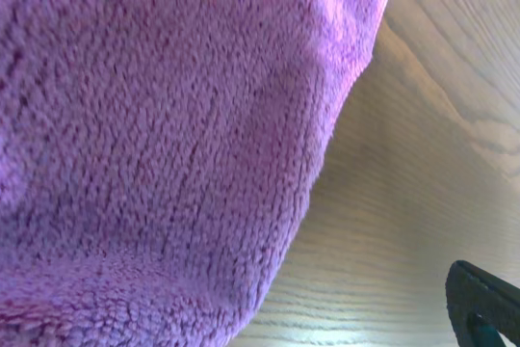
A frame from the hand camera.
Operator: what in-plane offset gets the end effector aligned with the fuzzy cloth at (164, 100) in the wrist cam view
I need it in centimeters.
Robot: 3.7 centimetres to the left, 5.2 centimetres up
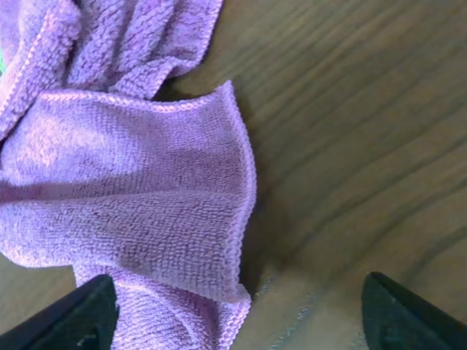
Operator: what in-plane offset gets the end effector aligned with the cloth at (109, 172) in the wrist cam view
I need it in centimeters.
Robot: 5.4 centimetres to the left, 1.6 centimetres up
